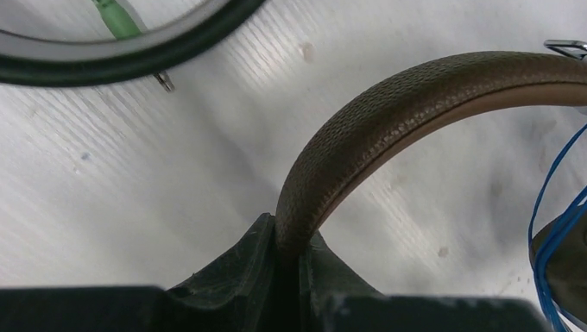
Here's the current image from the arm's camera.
The spot at (167,50) — depth? Report lengths in cm. 10.8
So how far away from us is the spot at (3,259) in this picture? Report lengths in cm. 15.4
How far away does the spot at (78,120) sit from the point where this was shot? Report lengths in cm. 14.5
Is the spot at (493,31) at a shallower depth than the spot at (42,115)? no
checking depth order, the spot at (426,280) or the spot at (563,245) nearer the camera? spot at (563,245)
Tell me how far it is between the spot at (167,50) and the spot at (42,115). Report lengths in cm. 6.8
Can you measure the spot at (78,120) to the spot at (3,259)? Report lengths in cm. 6.8
